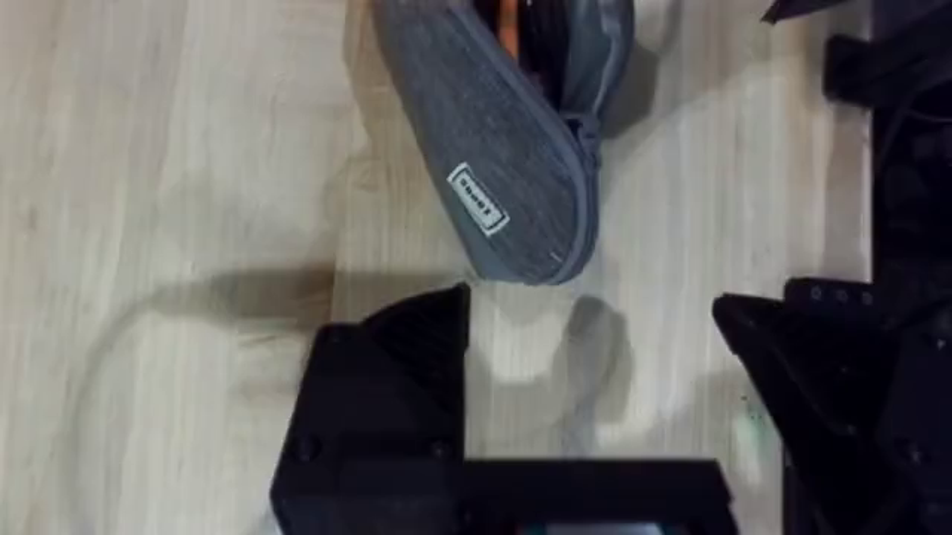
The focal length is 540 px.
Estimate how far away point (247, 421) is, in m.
0.279
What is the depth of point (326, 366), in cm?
14.9
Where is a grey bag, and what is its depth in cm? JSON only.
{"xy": [507, 135], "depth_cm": 24.5}
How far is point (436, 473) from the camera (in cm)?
11.1
